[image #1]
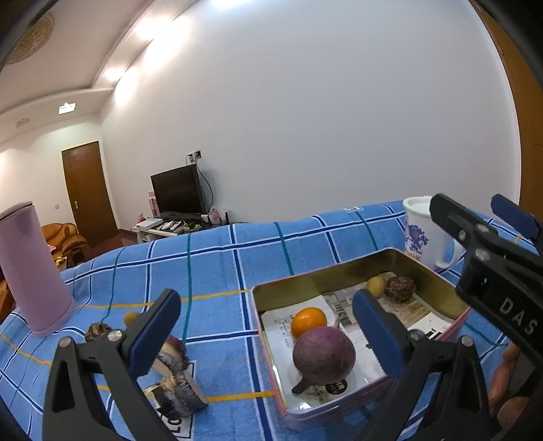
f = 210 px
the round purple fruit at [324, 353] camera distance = 5.0 in
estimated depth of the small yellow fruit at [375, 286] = 8.7 in
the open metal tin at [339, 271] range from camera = 9.5 in
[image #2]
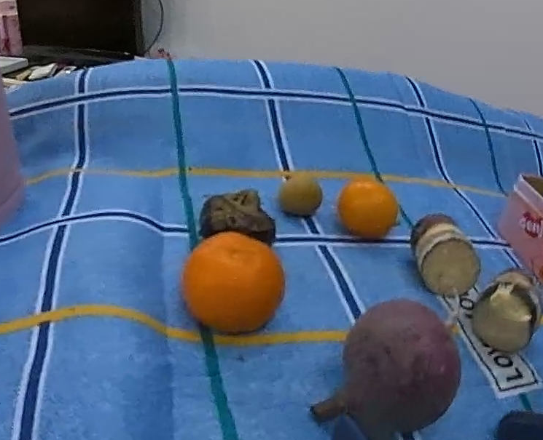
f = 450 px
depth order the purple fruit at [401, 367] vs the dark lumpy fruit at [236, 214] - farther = the dark lumpy fruit
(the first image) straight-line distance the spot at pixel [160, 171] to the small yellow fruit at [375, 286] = 96.5 in
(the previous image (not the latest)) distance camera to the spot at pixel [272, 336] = 8.0 in
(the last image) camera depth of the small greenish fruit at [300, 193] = 11.5 in
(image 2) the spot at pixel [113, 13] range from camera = 62.4 in
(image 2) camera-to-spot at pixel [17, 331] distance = 6.6 in
